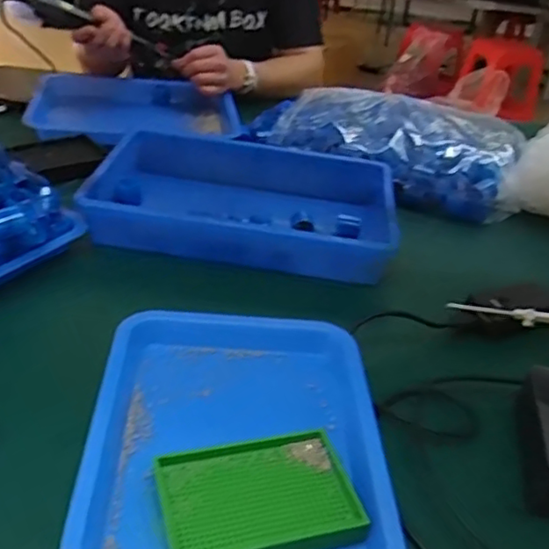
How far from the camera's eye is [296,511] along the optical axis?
18.24 inches

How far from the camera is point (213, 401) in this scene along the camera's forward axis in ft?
1.85

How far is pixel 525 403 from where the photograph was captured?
54.9 cm

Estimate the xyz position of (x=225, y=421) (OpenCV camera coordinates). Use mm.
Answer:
(-43, 128, 553)

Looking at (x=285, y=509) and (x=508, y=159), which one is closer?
(x=285, y=509)

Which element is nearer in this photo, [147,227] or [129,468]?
[129,468]

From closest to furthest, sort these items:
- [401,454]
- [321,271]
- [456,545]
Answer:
[456,545], [401,454], [321,271]

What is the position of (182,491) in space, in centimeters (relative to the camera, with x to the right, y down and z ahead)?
(-6.7, 15.7, 45.9)

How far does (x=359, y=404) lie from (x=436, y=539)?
12.7cm

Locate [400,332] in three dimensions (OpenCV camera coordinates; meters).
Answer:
(0.127, 0.059, 0.646)

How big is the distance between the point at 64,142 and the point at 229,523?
68.0 centimetres

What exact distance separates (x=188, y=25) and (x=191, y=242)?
73.4 cm

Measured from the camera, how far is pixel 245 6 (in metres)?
1.30

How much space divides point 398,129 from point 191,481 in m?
0.68

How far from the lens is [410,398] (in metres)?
0.58

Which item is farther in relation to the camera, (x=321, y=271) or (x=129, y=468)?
(x=321, y=271)

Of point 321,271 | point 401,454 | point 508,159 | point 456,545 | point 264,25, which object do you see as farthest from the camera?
point 264,25

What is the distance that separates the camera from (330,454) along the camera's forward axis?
0.50m

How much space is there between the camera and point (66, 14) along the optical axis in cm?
106.0

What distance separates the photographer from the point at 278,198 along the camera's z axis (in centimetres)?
85.9

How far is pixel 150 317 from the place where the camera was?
1.986 feet

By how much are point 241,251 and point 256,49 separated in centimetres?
75.1

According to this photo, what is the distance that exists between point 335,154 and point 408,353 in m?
0.46
